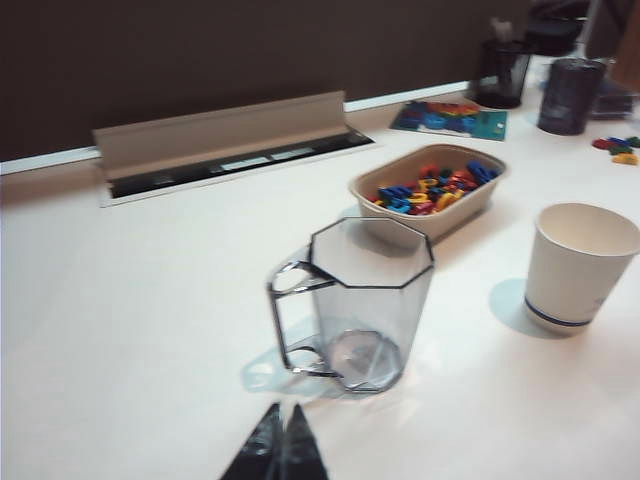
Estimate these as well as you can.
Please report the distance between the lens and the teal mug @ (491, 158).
There isn't a teal mug in this view.

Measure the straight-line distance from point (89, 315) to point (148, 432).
138 mm

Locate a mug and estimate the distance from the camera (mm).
(358, 305), 265 mm

